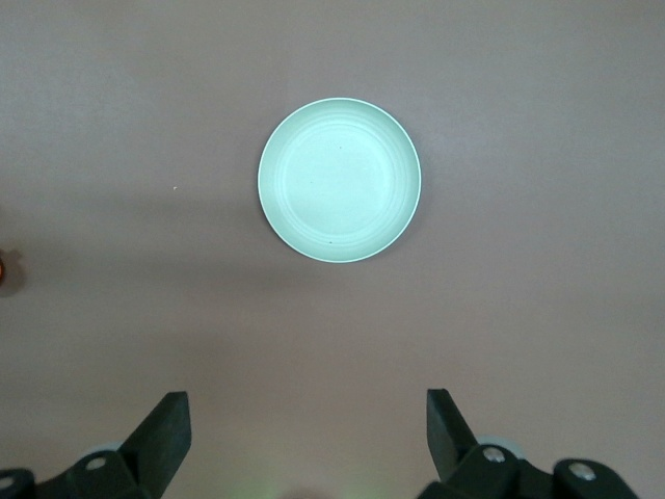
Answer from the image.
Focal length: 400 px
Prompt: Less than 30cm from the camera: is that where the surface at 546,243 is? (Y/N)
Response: N.

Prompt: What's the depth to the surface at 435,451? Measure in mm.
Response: 136mm.

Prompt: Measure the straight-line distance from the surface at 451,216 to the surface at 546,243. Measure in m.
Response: 0.15m.

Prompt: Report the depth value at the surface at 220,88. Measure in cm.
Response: 56cm.

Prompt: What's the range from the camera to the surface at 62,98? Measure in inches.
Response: 22in.

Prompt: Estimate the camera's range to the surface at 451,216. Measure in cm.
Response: 60cm.

